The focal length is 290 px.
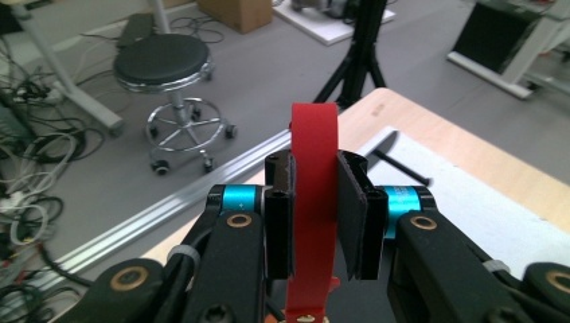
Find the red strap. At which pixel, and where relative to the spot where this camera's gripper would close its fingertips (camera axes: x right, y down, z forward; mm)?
(312, 207), offset (0, 9, -12)

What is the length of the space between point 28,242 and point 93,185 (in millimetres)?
272

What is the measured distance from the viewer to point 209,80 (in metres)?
1.623

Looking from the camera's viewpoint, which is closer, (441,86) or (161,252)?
(161,252)

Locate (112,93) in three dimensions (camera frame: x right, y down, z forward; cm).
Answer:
(-90.1, -35.4, 151.1)

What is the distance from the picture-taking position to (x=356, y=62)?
1.312 meters

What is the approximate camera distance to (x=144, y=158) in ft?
4.101

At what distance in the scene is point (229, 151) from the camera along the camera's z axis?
4.268ft

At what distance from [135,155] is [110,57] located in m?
0.849

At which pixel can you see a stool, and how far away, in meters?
(164, 63), 0.919 meters

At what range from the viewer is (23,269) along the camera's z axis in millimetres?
935

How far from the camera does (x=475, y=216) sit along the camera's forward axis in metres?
0.403

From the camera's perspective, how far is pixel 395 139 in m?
0.492

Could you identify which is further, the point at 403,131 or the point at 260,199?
the point at 403,131

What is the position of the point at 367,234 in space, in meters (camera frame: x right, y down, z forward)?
(0.022, 0.019, 0.076)

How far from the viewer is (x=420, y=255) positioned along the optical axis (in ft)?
0.196

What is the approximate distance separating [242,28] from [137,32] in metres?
0.653

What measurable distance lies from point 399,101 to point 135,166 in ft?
3.542

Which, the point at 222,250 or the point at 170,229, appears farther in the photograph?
the point at 170,229
